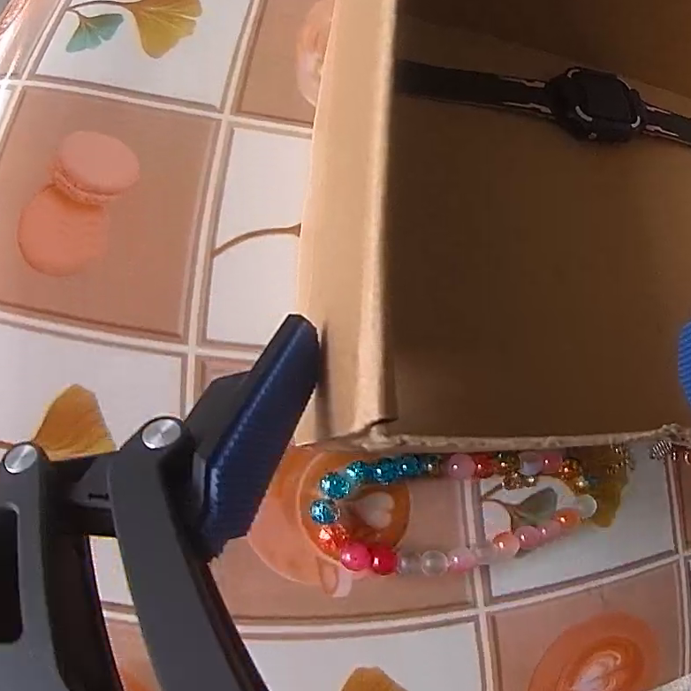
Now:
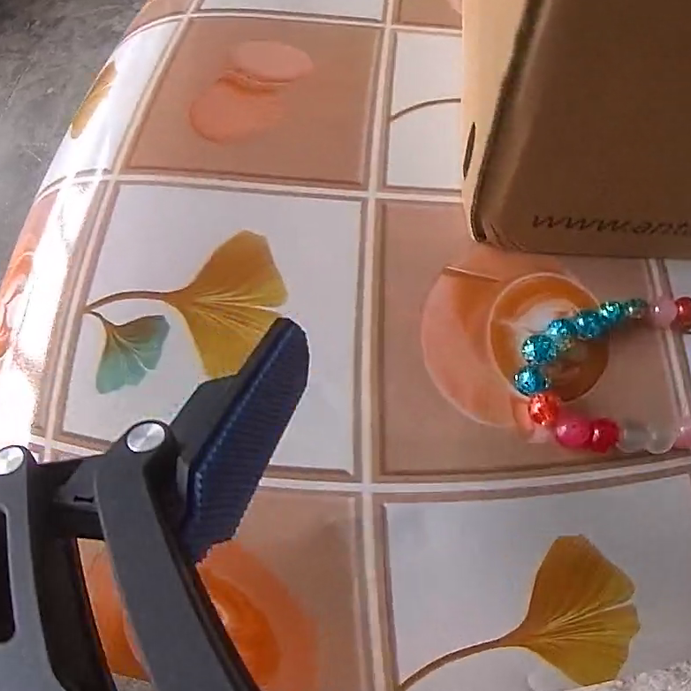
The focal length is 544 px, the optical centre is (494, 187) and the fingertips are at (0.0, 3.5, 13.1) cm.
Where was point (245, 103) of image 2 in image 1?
[70, 222]
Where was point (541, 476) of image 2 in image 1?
[342, 623]
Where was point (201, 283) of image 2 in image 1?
[43, 437]
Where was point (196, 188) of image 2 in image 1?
[26, 330]
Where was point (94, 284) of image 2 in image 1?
out of view
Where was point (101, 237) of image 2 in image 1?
out of view
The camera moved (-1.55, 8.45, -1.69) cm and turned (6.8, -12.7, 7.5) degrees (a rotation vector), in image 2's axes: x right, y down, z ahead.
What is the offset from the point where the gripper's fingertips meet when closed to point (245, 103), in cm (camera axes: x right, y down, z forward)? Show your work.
Same point in image 1: (70, 222)
Lens distortion: too large to triangulate
Depth: about 20.1 cm
Right of the camera: about -10.0 cm
Down from the camera: about -3.4 cm
Offset = (right, down, depth) - fingertips = (-10.0, -3.4, 20.1) - (0.0, 3.5, 13.1) = (-10.0, -6.9, 7.0) cm
Is that point where the fingertips would close? no
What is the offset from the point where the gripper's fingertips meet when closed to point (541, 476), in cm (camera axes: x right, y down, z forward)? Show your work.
Same point in image 1: (342, 623)
Lens distortion: too large to triangulate
Depth: about 14.0 cm
Right of the camera: about 1.3 cm
Down from the camera: about 8.3 cm
Offset = (right, down, depth) - fingertips = (1.3, 8.3, 14.0) - (0.0, 3.5, 13.1) = (1.3, 4.8, 0.9) cm
Is that point where the fingertips would close? no
